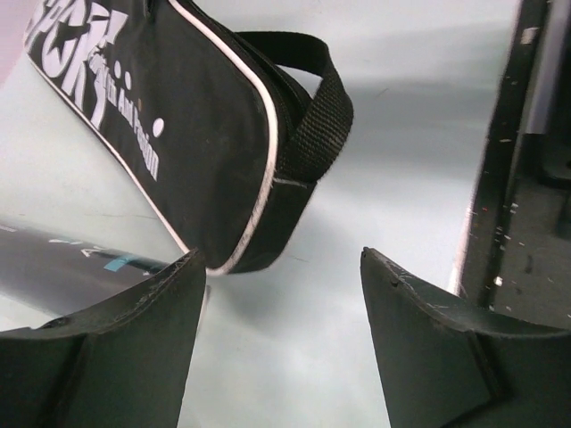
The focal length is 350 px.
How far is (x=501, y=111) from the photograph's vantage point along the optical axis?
24.1 cm

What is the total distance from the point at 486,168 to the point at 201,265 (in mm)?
196

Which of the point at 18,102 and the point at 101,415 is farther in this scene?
the point at 18,102

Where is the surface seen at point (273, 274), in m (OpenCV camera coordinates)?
(-0.011, 0.045, 0.257)

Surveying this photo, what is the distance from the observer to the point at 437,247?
222mm

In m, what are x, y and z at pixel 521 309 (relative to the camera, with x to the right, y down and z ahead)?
(0.128, 0.054, 0.190)

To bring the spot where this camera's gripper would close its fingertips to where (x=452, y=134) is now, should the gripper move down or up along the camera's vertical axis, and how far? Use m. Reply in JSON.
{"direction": "up", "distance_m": 0.074}

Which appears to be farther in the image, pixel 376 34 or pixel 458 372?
pixel 376 34

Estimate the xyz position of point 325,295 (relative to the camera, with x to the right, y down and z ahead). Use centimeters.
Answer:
(2.5, 5.6, 23.7)

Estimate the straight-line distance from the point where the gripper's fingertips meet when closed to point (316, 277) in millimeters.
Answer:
100

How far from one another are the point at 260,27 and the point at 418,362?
362mm

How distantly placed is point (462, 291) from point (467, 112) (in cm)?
12.9

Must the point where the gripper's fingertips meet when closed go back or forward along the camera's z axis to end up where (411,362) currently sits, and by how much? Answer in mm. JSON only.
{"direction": "back", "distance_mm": 58}

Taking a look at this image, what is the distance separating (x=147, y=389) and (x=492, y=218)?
0.692 ft

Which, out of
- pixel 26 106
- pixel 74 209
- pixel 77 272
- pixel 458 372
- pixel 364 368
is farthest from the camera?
pixel 26 106

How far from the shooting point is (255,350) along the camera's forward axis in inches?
9.49

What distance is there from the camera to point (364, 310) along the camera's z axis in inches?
8.82

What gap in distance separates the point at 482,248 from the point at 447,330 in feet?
0.54

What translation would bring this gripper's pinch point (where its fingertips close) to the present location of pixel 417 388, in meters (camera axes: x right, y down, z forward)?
(0.035, 0.027, -0.062)

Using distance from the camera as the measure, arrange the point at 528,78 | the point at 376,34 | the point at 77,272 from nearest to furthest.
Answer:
the point at 528,78 < the point at 77,272 < the point at 376,34

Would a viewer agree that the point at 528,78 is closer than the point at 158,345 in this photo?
No

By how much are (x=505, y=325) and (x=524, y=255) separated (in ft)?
0.52

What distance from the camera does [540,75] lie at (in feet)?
0.77

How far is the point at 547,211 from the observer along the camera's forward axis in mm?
202

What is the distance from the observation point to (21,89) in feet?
1.74

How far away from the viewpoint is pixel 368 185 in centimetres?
25.5

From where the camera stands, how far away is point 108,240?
33.8 centimetres
